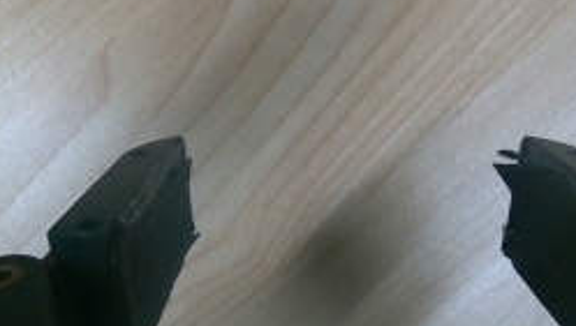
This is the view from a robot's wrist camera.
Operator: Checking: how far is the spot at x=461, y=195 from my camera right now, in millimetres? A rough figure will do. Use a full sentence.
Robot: The distance from the camera to the spot at x=461, y=195 is 142 mm.
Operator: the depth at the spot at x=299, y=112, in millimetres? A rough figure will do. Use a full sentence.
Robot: The spot at x=299, y=112 is at a depth of 148 mm.
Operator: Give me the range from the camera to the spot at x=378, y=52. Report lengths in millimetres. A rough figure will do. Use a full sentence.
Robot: The camera sees the spot at x=378, y=52 at a depth of 149 mm.
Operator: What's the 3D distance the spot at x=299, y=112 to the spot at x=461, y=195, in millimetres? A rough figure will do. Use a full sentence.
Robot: The segment joining the spot at x=299, y=112 and the spot at x=461, y=195 has a length of 53 mm.
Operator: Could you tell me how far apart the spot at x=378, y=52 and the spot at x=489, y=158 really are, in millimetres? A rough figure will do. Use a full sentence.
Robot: The distance separating the spot at x=378, y=52 and the spot at x=489, y=158 is roughly 45 mm.
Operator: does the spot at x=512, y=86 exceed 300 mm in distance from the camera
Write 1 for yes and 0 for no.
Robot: 0
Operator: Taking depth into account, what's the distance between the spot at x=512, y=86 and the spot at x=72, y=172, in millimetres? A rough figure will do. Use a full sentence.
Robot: The Euclidean distance from the spot at x=512, y=86 to the spot at x=72, y=172 measures 131 mm.
